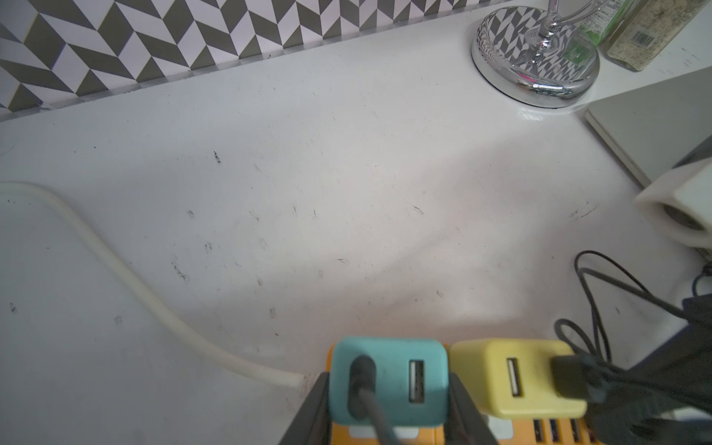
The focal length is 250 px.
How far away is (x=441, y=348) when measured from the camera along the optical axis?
87 mm

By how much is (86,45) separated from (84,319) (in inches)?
8.51

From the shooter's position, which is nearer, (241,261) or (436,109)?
(241,261)

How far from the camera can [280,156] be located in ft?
0.746

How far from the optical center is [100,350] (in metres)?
0.158

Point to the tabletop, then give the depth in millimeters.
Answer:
(308, 193), 213 millimeters

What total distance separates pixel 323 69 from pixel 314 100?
4.9 cm

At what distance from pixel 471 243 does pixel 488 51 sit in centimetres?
23.3

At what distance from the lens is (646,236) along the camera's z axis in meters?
0.219

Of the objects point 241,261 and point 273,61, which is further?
point 273,61

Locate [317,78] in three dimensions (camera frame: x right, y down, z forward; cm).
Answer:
(-6.0, -16.1, 27.5)

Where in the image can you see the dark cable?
[362, 385]

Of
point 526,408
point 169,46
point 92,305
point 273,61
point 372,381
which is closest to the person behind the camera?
point 372,381

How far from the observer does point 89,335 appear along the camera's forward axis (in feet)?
0.527

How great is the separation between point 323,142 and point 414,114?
0.100 meters

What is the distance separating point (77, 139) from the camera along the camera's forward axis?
223 millimetres

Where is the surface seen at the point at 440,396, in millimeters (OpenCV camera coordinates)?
(22, 50, 82)

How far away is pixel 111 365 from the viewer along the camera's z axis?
0.155 m

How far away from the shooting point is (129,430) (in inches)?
5.67
